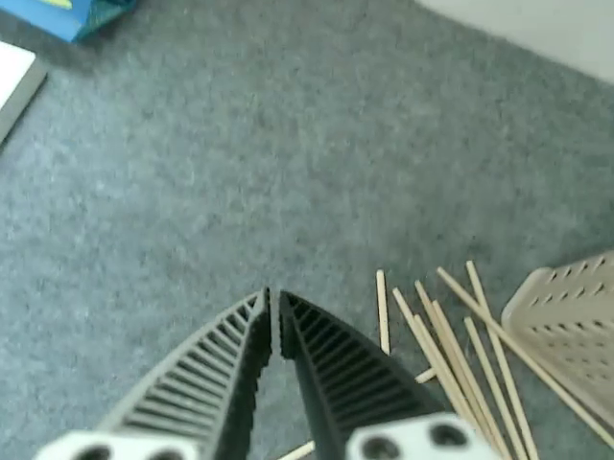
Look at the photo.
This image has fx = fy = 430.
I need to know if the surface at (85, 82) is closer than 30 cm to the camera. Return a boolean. False
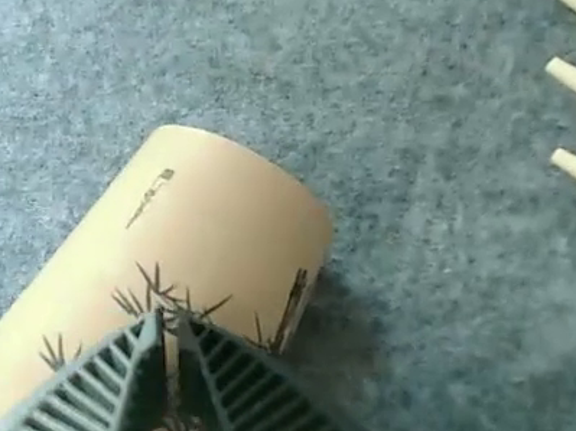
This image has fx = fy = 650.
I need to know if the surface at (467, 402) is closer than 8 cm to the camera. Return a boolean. False
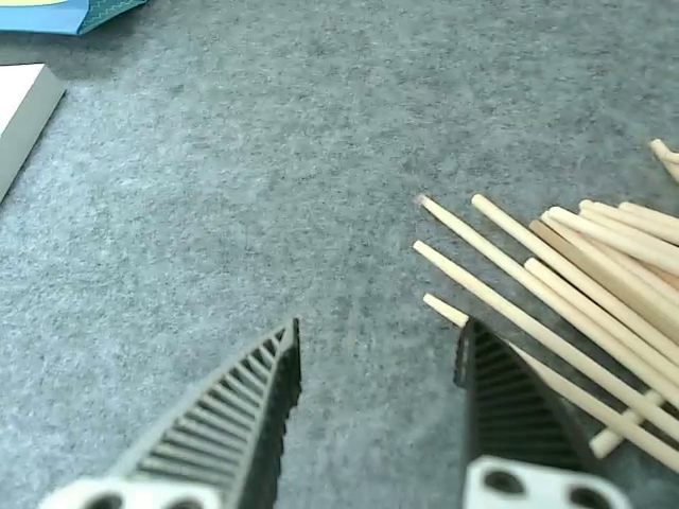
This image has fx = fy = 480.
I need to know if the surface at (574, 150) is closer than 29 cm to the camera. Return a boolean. True
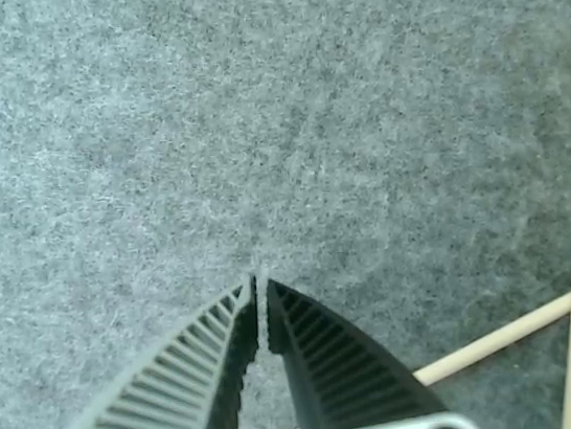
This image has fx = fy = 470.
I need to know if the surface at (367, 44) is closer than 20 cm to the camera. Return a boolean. True
